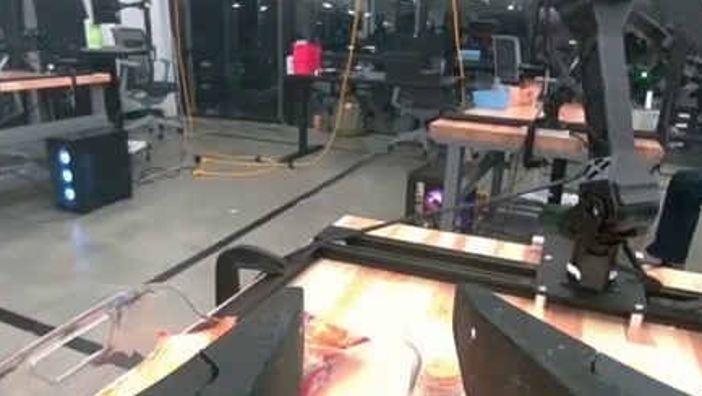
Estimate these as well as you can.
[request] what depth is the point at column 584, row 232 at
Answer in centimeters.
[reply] 62.5 cm.
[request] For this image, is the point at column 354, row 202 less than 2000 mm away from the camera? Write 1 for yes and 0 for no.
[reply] 0
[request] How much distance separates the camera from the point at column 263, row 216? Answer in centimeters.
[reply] 336.9 cm.
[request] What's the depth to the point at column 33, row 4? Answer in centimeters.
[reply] 330.6 cm.
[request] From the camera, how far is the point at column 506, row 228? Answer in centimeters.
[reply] 249.5 cm.
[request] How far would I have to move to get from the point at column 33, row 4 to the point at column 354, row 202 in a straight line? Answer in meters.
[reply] 2.423 m.
